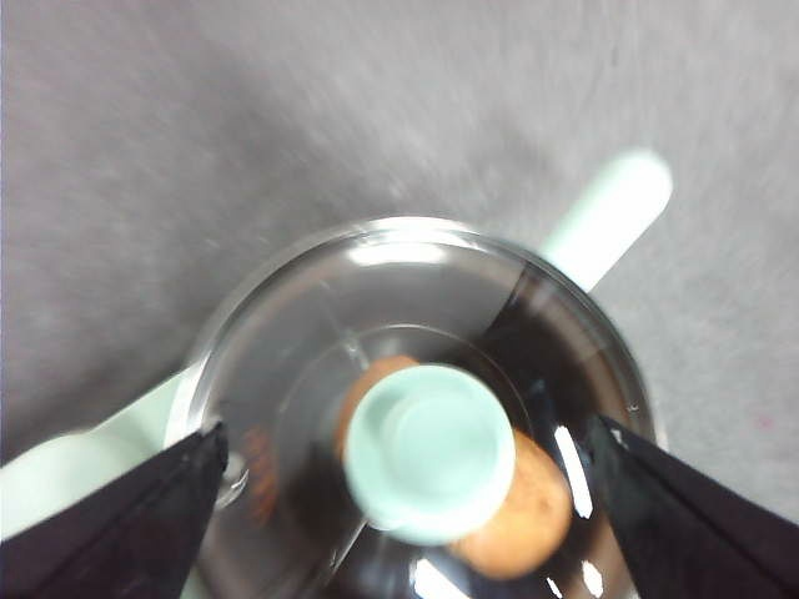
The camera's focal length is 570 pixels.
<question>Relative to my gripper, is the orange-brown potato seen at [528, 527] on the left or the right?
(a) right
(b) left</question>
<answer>a</answer>
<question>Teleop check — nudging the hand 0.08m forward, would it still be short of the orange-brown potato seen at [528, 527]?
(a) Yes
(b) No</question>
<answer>b</answer>
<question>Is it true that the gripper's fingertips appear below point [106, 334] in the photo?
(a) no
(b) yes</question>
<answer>b</answer>
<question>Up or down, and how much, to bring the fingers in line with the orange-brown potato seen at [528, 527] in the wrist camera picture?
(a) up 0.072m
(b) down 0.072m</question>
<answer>b</answer>
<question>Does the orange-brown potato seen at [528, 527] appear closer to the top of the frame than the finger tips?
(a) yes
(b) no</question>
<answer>b</answer>
